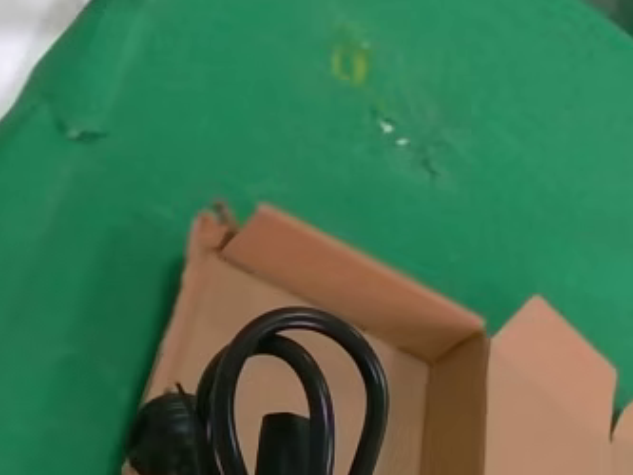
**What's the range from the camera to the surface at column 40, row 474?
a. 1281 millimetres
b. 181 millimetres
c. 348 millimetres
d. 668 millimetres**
c. 348 millimetres

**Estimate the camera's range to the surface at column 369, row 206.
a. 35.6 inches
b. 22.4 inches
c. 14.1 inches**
b. 22.4 inches

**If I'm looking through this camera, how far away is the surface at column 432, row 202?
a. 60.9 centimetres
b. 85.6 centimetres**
a. 60.9 centimetres

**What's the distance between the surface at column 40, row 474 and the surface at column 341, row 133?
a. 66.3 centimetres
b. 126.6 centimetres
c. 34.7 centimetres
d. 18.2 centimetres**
c. 34.7 centimetres

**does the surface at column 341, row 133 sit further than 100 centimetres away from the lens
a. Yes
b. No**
b. No

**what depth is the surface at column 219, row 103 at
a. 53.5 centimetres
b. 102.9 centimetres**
a. 53.5 centimetres

